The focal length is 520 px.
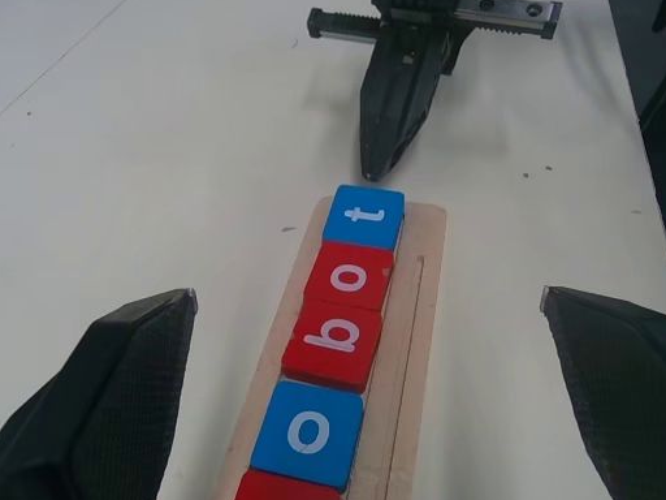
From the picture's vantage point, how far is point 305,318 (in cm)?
17.5

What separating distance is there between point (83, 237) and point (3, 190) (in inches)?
2.75

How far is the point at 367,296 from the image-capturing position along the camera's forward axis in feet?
0.592

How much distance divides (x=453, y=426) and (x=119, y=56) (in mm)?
333

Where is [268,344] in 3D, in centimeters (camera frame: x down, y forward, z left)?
(3.5, 18.9, 2.4)

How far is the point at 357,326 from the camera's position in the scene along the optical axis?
0.172 metres

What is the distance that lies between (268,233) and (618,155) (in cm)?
17.9

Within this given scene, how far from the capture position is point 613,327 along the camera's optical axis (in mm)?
80

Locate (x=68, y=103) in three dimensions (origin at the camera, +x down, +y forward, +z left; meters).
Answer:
(-0.093, 0.324, 0.168)

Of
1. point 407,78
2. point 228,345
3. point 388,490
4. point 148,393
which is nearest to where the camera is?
point 148,393

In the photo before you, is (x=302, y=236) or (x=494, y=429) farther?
(x=302, y=236)

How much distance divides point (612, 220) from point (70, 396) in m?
0.231

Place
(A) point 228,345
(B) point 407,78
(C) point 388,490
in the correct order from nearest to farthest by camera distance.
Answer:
(C) point 388,490 < (A) point 228,345 < (B) point 407,78

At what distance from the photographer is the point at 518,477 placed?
15.8 centimetres

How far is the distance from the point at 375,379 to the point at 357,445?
0.025 m

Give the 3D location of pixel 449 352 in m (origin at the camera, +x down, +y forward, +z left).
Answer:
(0.037, 0.186, -0.042)

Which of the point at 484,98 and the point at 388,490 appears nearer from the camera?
the point at 388,490

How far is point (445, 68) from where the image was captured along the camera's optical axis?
27.2 cm

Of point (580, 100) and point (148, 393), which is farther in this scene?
point (580, 100)

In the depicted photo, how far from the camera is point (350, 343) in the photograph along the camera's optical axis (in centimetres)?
16.7

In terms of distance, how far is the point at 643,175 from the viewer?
24.7cm

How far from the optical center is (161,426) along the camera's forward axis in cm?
8.2

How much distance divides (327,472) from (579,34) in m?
0.324
